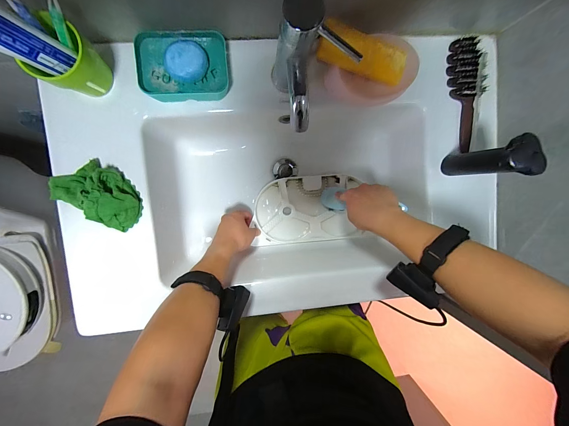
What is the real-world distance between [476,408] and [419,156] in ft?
4.430

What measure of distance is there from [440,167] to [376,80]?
8.06 inches

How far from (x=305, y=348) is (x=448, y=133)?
0.507 m

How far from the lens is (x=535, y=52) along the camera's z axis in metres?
0.410

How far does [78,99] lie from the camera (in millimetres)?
405

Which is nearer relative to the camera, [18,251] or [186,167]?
[186,167]

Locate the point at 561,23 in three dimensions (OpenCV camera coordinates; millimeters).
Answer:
(407, -279, 373)

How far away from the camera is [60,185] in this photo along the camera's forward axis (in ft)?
1.348

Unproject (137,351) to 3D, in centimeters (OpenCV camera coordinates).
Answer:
(-15.2, 14.3, 26.4)

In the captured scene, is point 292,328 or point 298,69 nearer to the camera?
point 298,69

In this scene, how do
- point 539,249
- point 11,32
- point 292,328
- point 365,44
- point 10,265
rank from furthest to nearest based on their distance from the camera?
1. point 10,265
2. point 292,328
3. point 539,249
4. point 365,44
5. point 11,32

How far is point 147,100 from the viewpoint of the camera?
426mm

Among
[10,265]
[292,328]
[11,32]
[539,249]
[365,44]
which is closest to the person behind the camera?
[11,32]

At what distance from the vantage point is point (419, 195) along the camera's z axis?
0.510m

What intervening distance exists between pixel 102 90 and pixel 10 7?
0.432ft

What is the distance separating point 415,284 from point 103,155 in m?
0.530

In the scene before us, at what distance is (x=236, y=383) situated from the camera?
499 mm

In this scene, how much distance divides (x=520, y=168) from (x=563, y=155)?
0.353ft

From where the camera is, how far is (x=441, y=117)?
47.1 cm

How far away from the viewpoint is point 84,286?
17.94 inches

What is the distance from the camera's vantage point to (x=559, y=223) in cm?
39.9

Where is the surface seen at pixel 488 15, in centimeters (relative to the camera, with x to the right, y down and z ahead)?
(36.1, -35.0, 44.7)

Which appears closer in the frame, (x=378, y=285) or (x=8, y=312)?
(x=378, y=285)
